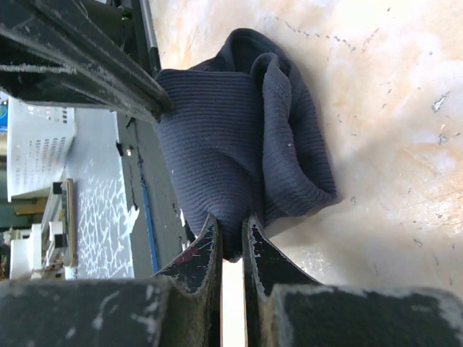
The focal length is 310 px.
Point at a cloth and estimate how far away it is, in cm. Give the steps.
Position in the image: (244, 148)
Edges: (173, 180), (312, 102)
Apparent size = sqrt((312 - 173)^2 + (180 - 102)^2) = 159 px
Real size ≈ 7.2 cm
Distance from the camera = focal length * real size / apparent size = 310 * 7.2 / 159 = 14.0 cm
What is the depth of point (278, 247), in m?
0.160
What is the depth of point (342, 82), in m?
0.132
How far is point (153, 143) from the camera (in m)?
0.296
